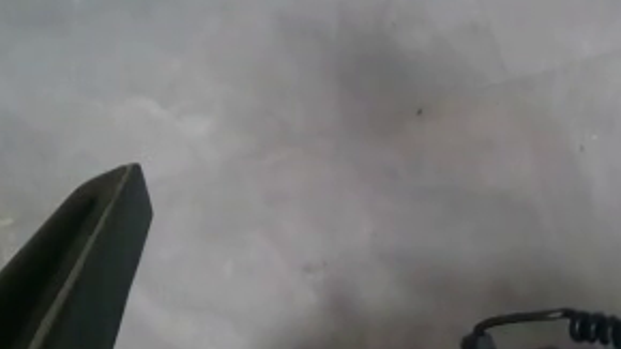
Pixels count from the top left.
The real-world distance between the surface at (x=579, y=118) and the surface at (x=350, y=163) is approximately 0.253m.
The real-world distance between the surface at (x=230, y=287) and the surface at (x=410, y=258) is approximately 0.184m.
The real-world distance between the surface at (x=553, y=279) and the surface at (x=489, y=153) is approximately 0.148m.
